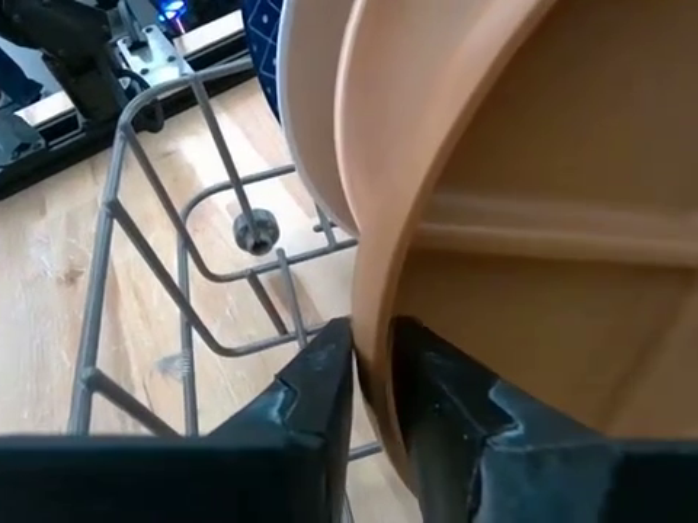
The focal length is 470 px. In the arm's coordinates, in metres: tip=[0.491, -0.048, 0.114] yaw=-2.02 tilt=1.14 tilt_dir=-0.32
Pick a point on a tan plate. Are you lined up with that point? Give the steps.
Tan plate: pixel (563, 191)
Going straight down, the gripper lands at: (374, 337)
Gap right in the picture ≈ 0.046 m
Gap up in the picture ≈ 0.018 m
Picture right, in the arm's axes = (cos(yaw), sin(yaw)) = (cos(-2.02), sin(-2.02)) = (-0.434, -0.901)
Picture up, in the arm's axes = (-sin(yaw), cos(yaw)) = (0.901, -0.434)
Move = gap right * picture right + gap up * picture up = 0.046 * (-0.434, -0.901) + 0.018 * (0.901, -0.434) = (-0.004, -0.049) m
New position = tip + move = (0.491, -0.048) + (-0.004, -0.049) = (0.487, -0.097) m
Length of the move = sqrt((-0.004)^2 + (-0.049)^2) = 0.049 m
Lined up (within 0.02 m)? 0.049 >= 0.02, so no
